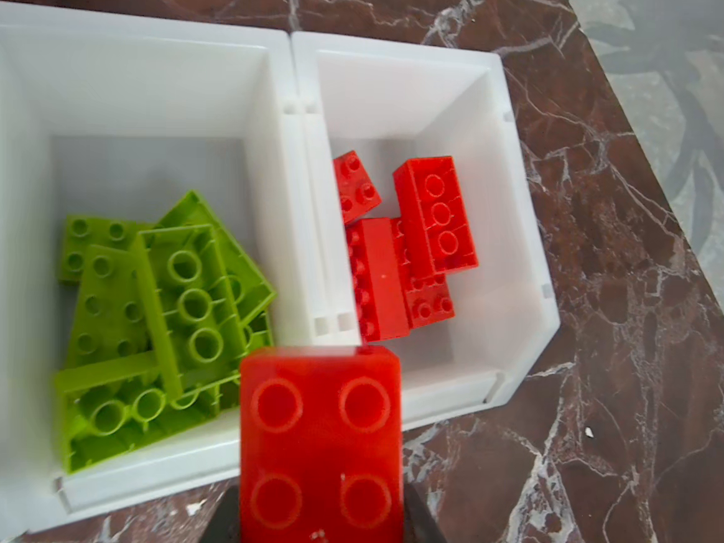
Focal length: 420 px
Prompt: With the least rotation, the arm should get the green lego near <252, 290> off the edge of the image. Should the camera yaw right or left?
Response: Right

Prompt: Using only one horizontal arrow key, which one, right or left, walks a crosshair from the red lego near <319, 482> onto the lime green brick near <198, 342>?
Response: Left

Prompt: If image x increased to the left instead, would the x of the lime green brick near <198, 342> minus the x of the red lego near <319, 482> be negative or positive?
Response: Positive

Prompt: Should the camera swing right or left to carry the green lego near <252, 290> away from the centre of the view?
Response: Right

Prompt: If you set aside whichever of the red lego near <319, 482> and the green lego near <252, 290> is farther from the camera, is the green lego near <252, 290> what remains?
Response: No

